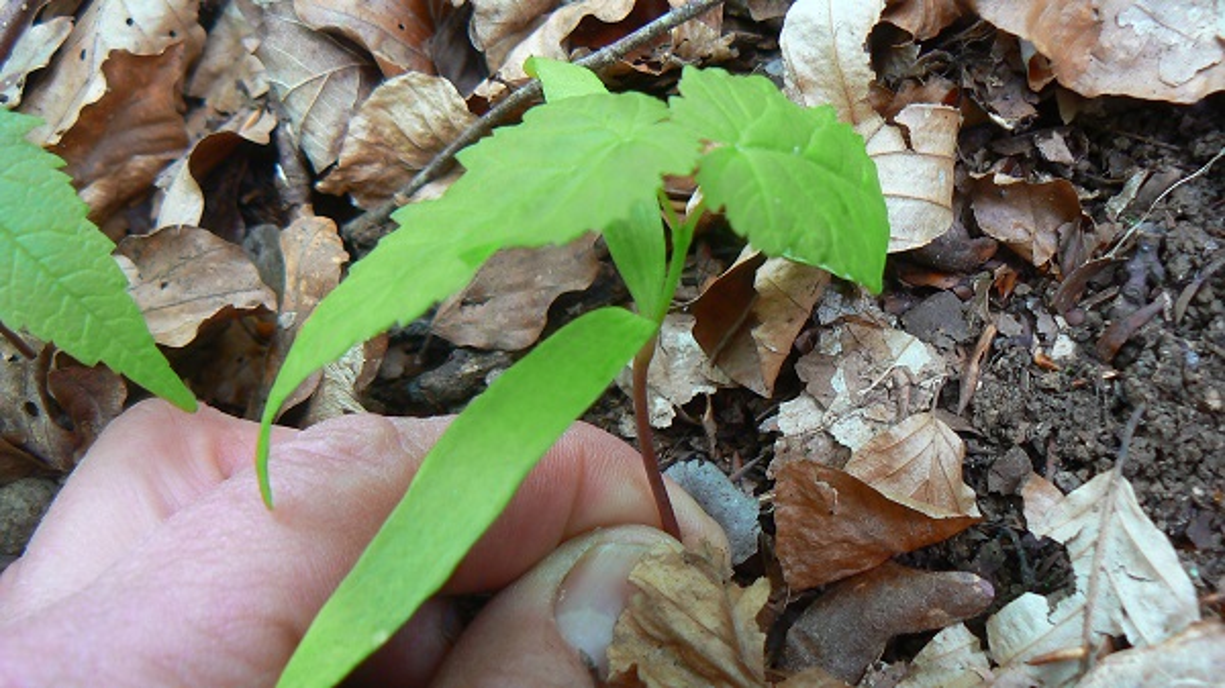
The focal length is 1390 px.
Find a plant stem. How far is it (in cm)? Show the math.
Position in the image: (650, 437)
Opposite edges: (640, 350), (668, 533)
Size in the image = √((668 - 640)² + (533 - 350)²) = 185 px
Physical size ≈ 2.4 cm
Distance = focal length × physical size / size in the image = 1390 × 2.4 / 185 = 18.0 cm
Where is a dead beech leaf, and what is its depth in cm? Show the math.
Position in the image: (844, 525)
Opposite edges: (774, 519), (972, 523)
Size in the image = √((972 - 774)² + (523 - 519)²) = 198 px
Physical size ≈ 2.9 cm
Distance = focal length × physical size / size in the image = 1390 × 2.9 / 198 = 20.4 cm
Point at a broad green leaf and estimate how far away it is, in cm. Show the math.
Position in the image: (491, 217)
Opposite edges: (262, 425), (666, 107)
Size in the image = √((666 - 262)² + (425 - 107)²) = 514 px
Physical size ≈ 5.5 cm
Distance = focal length × physical size / size in the image = 1390 × 5.5 / 514 = 14.9 cm
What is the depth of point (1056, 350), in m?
0.217
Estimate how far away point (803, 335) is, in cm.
22.9
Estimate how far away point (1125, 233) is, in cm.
22.1
